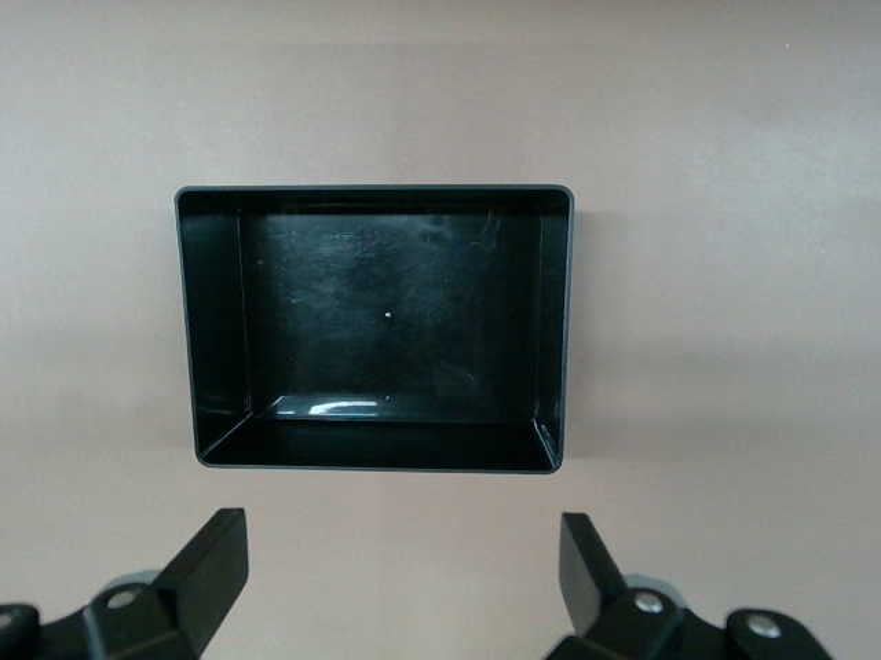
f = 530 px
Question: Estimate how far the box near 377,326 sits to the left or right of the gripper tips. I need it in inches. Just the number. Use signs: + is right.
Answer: -2

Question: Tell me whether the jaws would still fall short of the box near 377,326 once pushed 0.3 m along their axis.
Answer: yes

